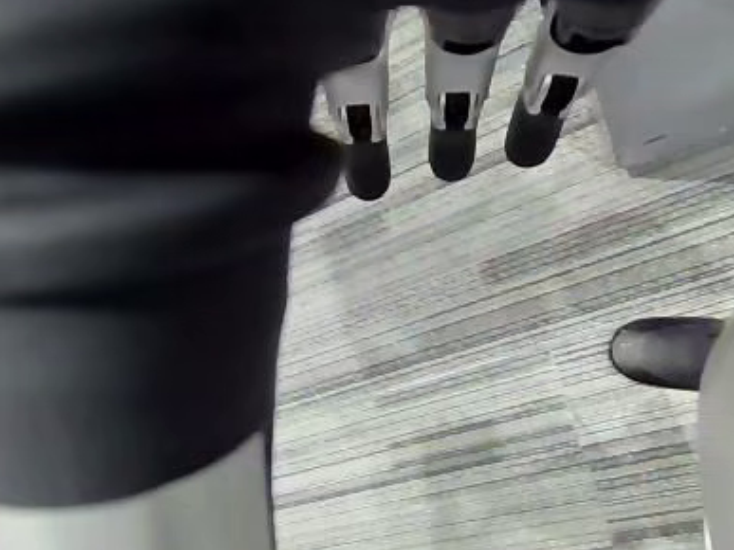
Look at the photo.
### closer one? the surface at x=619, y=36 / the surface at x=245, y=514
the surface at x=245, y=514

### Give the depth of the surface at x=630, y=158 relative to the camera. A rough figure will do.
23 inches

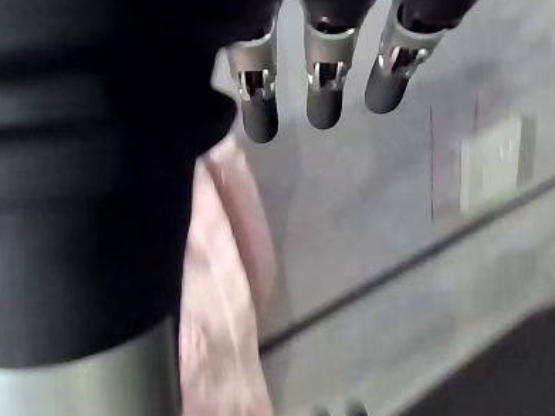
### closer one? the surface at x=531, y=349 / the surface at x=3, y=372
the surface at x=3, y=372

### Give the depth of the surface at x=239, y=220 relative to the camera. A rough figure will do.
12 inches

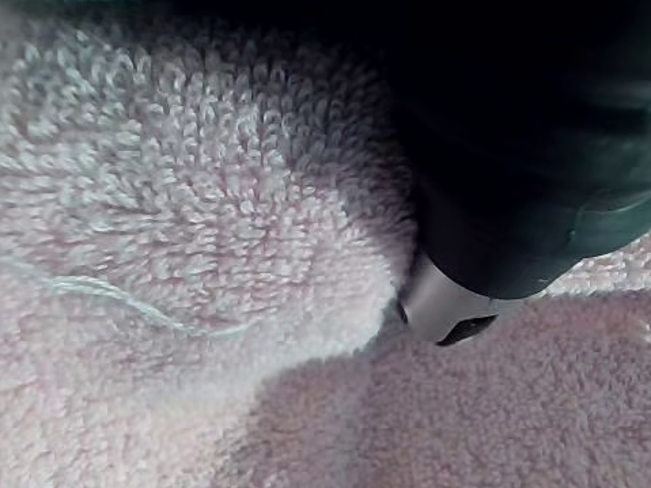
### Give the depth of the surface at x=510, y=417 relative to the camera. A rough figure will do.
4 inches

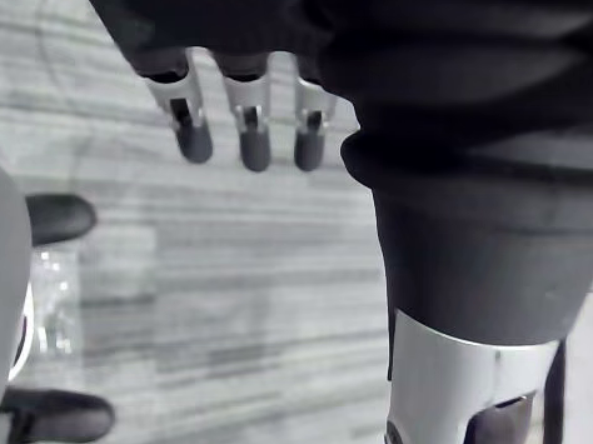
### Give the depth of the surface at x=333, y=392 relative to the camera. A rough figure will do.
30 inches

